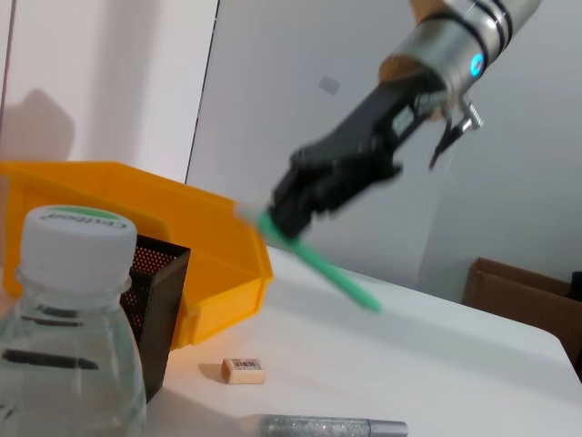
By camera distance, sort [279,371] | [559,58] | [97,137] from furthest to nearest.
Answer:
[559,58] > [97,137] > [279,371]

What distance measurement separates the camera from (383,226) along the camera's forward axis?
2.806ft

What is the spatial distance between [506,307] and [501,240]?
0.420m

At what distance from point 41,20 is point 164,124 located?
284 millimetres

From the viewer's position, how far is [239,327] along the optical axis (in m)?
0.547

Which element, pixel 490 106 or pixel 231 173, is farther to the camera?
pixel 490 106

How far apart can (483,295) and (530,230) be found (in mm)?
472

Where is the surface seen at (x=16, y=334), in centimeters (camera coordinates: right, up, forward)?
(-7.6, -3.2, 15.9)

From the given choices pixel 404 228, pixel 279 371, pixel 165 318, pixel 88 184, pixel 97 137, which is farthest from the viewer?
pixel 404 228

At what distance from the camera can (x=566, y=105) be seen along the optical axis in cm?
249.8

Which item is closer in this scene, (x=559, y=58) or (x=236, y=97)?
(x=236, y=97)

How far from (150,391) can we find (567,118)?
2583 millimetres

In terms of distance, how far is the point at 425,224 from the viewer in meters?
0.841

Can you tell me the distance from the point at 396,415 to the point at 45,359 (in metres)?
0.352

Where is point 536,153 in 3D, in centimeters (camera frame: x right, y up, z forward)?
(115.2, 31.0, 256.0)

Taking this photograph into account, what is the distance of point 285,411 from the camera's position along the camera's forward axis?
1.379ft

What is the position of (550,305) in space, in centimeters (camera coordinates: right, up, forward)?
(109.0, -34.6, 229.7)

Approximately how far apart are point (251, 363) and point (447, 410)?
0.176 m

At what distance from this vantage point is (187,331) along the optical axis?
41.5cm

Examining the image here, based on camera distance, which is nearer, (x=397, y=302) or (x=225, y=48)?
(x=397, y=302)

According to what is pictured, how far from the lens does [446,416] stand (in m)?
0.471

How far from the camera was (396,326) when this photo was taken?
649mm

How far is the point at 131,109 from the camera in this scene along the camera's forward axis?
2.350ft
